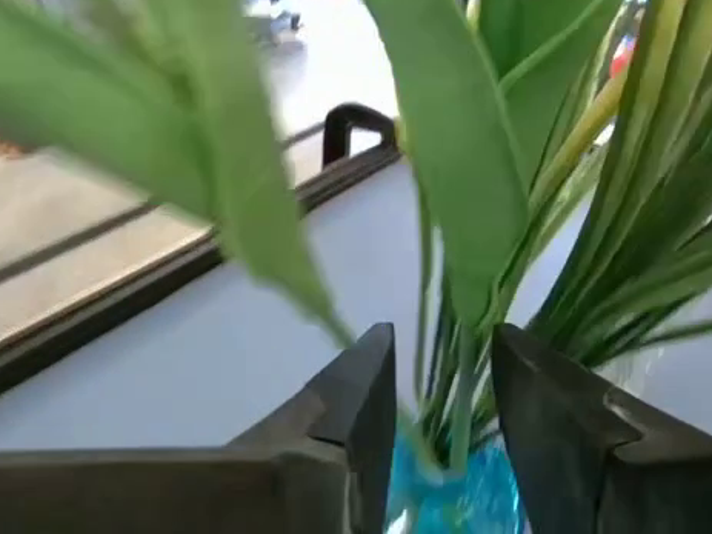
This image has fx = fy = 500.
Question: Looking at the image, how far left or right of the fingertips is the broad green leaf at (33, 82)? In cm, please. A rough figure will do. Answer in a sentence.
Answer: The lateral offset of the broad green leaf at (33, 82) from the gripper fingertips is 6 centimetres to the left.

